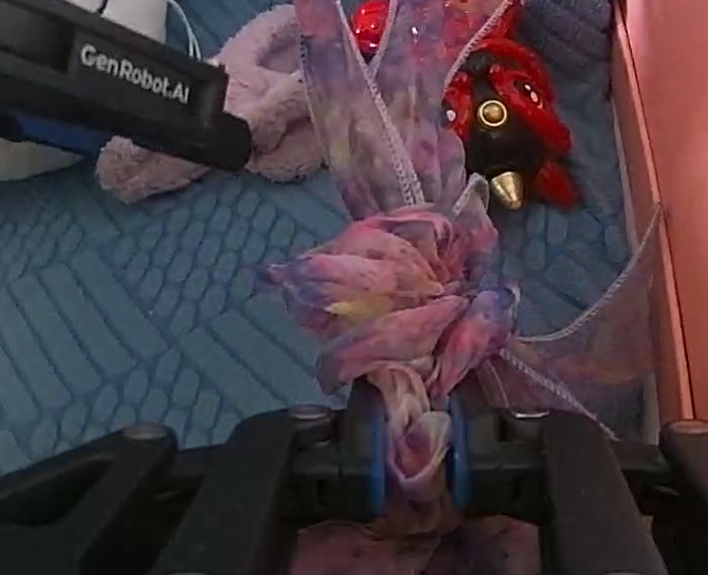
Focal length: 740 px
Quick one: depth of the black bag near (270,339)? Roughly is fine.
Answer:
No black bag in view.
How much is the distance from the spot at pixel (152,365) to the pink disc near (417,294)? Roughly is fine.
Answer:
Not in view.
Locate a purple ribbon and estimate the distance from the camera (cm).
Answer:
(397,274), 13 cm
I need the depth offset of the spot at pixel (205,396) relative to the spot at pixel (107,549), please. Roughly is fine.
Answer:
About 16 cm.
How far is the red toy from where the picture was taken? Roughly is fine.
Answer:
About 23 cm.
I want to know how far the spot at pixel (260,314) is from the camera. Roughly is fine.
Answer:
About 25 cm.
